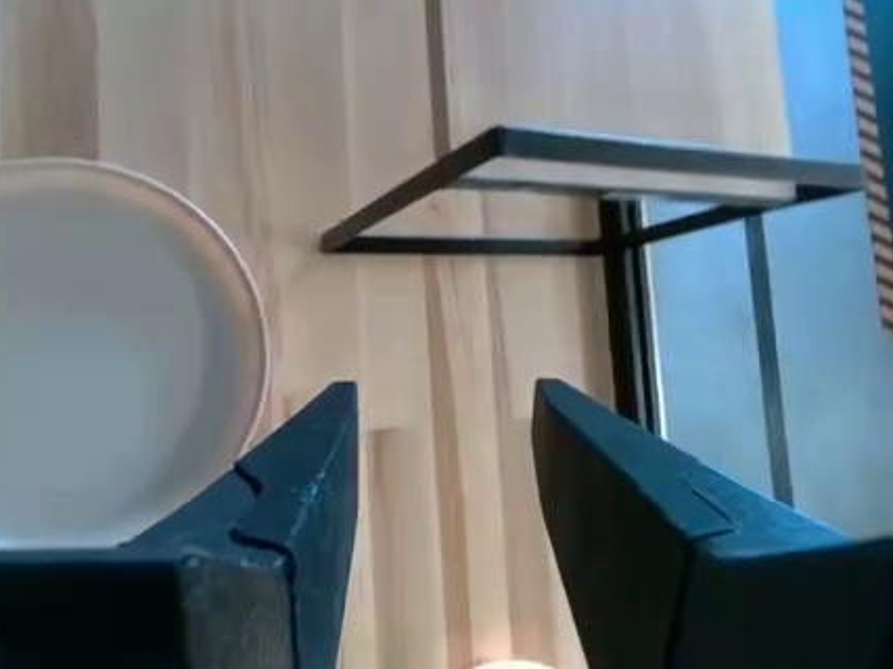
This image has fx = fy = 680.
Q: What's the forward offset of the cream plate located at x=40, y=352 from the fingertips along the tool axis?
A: about 19.2 cm
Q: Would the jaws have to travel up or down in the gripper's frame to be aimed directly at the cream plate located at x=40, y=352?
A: down
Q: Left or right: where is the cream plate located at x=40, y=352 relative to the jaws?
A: left
